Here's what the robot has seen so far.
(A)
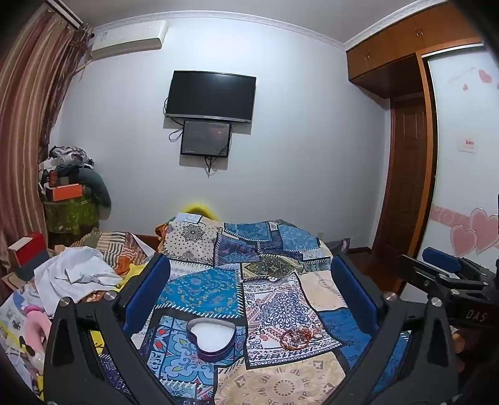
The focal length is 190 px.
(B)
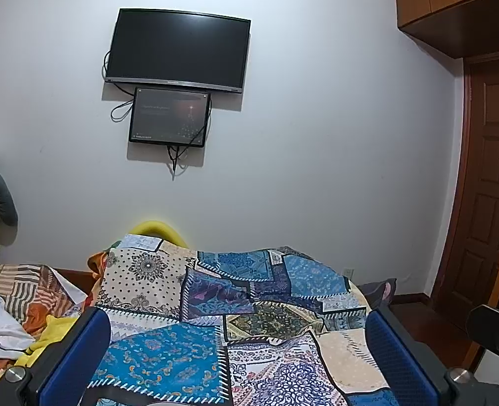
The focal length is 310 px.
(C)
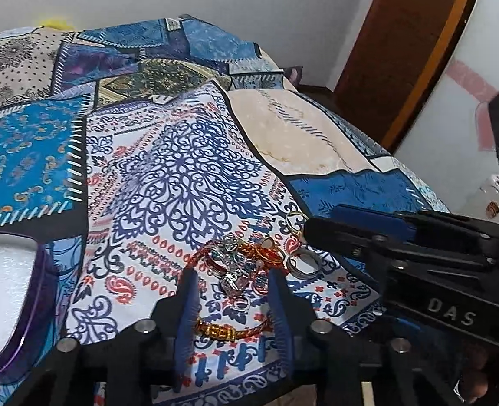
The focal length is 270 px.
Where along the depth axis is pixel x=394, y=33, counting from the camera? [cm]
141 centimetres
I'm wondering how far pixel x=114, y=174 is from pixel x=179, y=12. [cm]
140 centimetres
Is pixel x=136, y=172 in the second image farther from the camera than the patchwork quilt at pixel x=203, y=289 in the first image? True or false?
true
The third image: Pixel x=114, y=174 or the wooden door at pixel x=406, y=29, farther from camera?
the wooden door at pixel x=406, y=29
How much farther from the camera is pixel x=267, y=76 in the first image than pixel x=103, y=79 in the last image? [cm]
114 centimetres
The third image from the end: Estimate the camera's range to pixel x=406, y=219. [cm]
154 centimetres
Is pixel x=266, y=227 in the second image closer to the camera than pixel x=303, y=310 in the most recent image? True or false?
false
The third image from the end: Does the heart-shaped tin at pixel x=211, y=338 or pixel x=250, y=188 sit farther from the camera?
pixel x=250, y=188
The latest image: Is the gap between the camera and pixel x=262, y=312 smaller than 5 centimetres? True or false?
false
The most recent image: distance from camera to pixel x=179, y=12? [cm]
115 centimetres
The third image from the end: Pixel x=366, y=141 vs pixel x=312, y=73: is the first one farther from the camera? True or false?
true
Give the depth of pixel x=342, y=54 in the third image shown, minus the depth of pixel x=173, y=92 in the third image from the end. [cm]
56 centimetres
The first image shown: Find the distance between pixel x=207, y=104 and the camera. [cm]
141 centimetres
